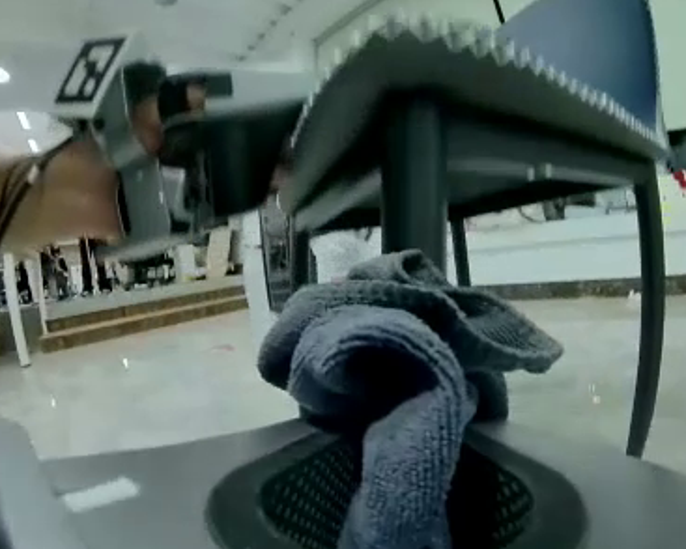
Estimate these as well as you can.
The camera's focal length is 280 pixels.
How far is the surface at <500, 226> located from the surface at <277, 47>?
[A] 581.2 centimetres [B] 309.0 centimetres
B
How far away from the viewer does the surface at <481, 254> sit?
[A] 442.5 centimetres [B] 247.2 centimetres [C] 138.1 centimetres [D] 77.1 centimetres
C
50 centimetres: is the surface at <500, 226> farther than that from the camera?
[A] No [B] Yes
B
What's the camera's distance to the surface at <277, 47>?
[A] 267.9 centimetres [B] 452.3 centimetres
A
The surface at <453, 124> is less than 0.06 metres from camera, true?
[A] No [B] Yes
A
